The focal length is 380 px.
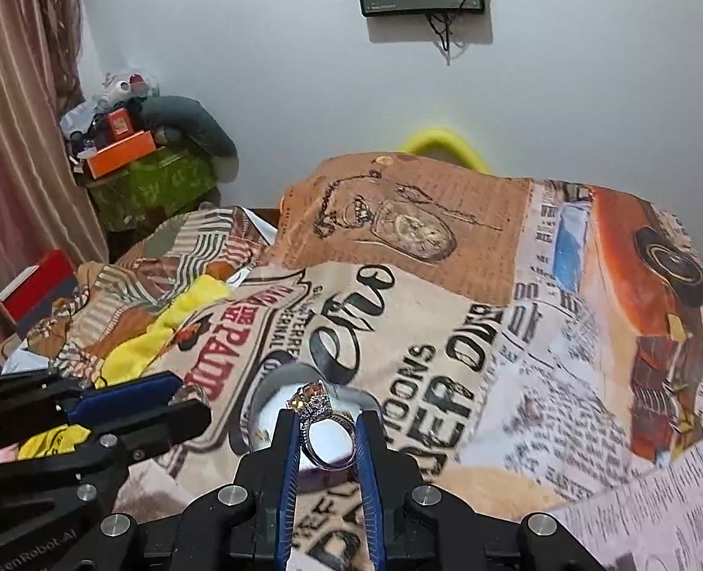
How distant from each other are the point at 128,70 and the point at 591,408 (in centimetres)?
218.9

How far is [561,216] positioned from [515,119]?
2.348ft

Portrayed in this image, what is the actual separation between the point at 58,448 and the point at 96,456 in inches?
21.45

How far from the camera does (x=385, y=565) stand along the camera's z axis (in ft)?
0.200

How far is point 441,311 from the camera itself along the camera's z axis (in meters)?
0.386

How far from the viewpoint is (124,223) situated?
147.8cm

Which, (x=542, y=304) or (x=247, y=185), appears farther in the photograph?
(x=247, y=185)

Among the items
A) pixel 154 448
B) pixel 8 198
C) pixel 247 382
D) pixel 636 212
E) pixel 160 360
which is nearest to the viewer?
pixel 154 448

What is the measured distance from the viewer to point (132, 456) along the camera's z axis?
11.4 centimetres

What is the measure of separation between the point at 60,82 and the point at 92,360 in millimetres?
1707

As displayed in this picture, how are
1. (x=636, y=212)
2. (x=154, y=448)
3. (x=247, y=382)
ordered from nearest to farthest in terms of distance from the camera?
(x=154, y=448) → (x=247, y=382) → (x=636, y=212)

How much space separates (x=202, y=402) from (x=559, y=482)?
0.234 meters

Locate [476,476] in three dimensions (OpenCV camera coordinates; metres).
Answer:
(0.084, 0.122, 0.217)

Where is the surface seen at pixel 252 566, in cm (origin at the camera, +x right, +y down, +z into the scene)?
(-1.9, 5.5, 5.8)

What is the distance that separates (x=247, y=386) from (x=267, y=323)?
0.071m

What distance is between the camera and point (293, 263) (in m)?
0.544

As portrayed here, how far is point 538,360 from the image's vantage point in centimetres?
33.8

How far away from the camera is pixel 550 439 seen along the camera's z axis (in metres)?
0.233

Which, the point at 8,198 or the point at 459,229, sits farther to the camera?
the point at 8,198

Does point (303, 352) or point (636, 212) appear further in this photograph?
point (636, 212)

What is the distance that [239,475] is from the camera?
0.081 m

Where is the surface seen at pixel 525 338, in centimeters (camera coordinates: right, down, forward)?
(17.3, 4.8, 34.7)

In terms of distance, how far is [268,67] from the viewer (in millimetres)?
1313
